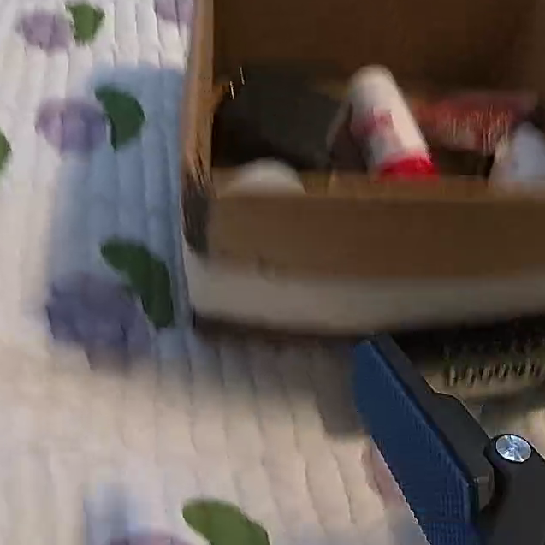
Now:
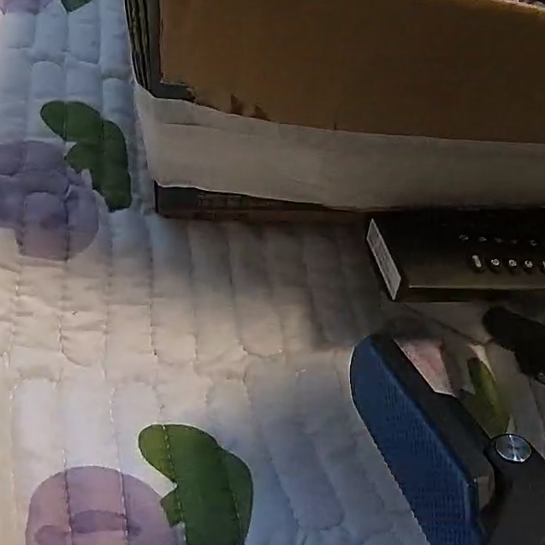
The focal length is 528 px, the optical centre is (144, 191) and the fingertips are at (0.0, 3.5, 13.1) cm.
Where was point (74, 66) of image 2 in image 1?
[124, 203]
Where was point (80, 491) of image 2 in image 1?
out of view
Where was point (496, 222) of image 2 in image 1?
[479, 333]
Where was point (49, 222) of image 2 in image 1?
[111, 341]
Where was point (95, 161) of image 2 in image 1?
[145, 290]
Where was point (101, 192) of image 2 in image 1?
[150, 315]
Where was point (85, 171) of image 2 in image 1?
[138, 298]
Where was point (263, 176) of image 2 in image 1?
[282, 311]
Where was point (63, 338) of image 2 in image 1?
[124, 433]
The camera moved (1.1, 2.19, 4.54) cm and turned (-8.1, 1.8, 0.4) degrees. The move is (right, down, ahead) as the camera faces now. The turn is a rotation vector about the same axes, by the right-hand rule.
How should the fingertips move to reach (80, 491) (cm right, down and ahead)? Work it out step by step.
In image 1: out of view, so can't triangulate
Depth ≈ 12.5 cm
Right of the camera ≈ -1.7 cm
Down from the camera ≈ 8.1 cm
Offset = (right, down, depth) - fingertips = (-1.7, 8.1, 12.5) - (0.0, 3.5, 13.1) = (-1.7, 4.6, -0.6) cm
Would the fingertips close on that exact spot? no
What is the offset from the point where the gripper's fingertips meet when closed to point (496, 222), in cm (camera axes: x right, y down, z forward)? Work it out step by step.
In image 1: (479, 333)
Lens distortion: too large to triangulate
Depth ≈ 15.6 cm
Right of the camera ≈ 12.4 cm
Down from the camera ≈ 1.1 cm
Offset = (right, down, depth) - fingertips = (12.4, 1.1, 15.6) - (0.0, 3.5, 13.1) = (12.4, -2.4, 2.5) cm
Would the fingertips close on that exact spot? no
